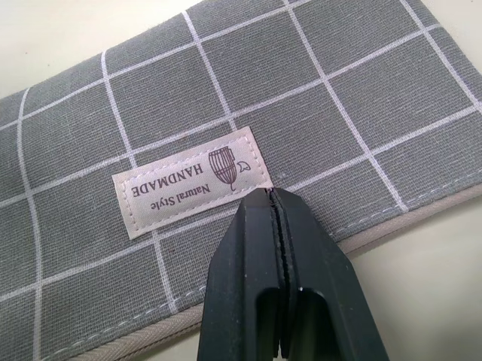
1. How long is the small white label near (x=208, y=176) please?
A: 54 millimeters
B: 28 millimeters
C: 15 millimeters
A
